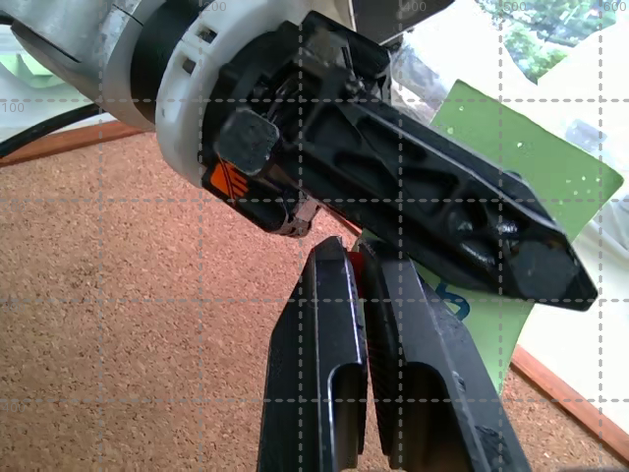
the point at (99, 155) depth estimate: 26 cm
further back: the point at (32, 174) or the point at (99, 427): the point at (32, 174)
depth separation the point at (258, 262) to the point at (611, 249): 8 cm
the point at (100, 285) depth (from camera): 20 cm
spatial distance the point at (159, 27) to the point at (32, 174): 18 cm
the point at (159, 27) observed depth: 10 cm
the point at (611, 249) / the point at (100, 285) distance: 39 cm
